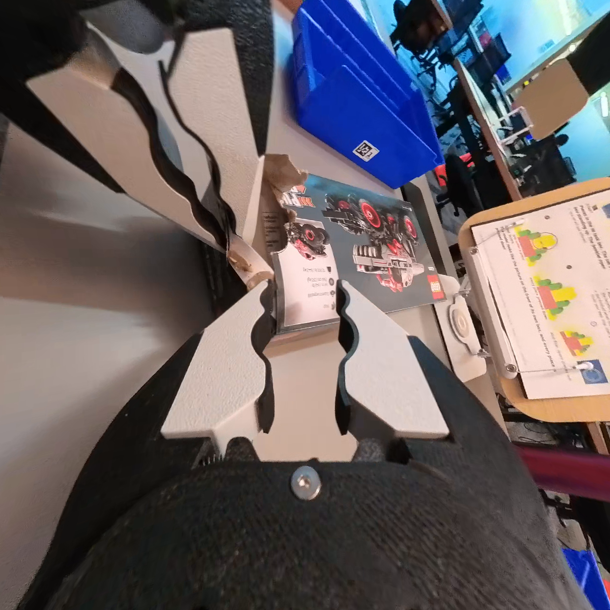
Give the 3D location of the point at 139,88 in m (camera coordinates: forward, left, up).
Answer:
(0.094, 0.061, 0.080)

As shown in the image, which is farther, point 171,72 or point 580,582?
point 580,582

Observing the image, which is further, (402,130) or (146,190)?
(402,130)

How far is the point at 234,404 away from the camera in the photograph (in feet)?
0.224

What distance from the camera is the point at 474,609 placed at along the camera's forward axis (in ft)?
0.120

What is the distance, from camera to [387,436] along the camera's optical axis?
6.4 centimetres

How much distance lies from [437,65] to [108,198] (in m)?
6.468

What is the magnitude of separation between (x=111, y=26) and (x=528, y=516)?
7.18 inches

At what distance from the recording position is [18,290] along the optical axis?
161mm

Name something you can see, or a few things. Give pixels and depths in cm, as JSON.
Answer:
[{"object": "blue plastic bin", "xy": [356, 99], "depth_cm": 36.5}, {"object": "white bracket", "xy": [458, 327], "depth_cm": 53.1}, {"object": "white table", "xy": [66, 346], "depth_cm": 16.6}, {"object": "clipped instruction sheet", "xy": [544, 290], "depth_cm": 38.6}]

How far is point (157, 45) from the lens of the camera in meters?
0.101

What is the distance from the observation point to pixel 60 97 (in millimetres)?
82

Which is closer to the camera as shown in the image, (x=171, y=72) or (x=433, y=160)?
(x=171, y=72)

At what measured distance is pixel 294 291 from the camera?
0.170 metres

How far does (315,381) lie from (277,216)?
7.02 inches

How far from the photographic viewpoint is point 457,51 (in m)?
4.104

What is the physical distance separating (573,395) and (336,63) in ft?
2.218

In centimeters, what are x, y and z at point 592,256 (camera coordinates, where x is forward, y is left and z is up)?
(37.2, -41.8, 7.1)
